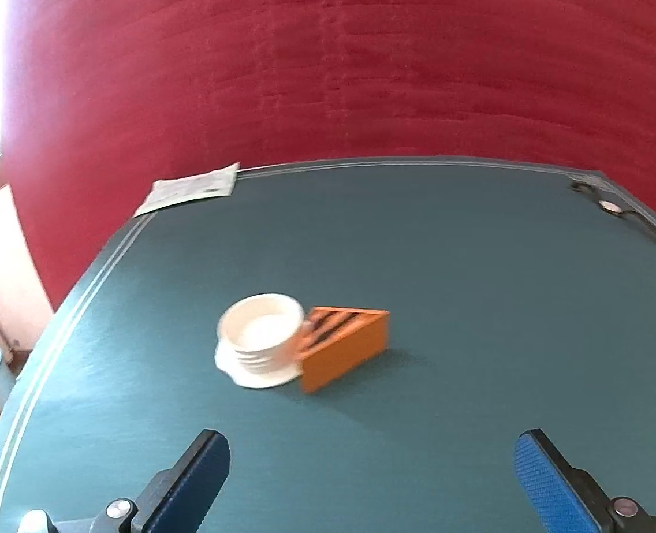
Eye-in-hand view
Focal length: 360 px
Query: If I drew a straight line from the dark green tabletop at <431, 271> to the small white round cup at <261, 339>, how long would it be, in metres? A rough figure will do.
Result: Approx. 0.14 m
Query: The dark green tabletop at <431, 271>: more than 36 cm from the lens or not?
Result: No
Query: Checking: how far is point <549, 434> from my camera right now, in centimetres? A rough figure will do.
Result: Approx. 14 cm
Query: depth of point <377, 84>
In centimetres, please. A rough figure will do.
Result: Approx. 48 cm
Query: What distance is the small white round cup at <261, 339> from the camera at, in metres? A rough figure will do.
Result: Approx. 0.20 m
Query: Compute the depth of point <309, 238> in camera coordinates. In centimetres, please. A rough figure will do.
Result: Approx. 33 cm
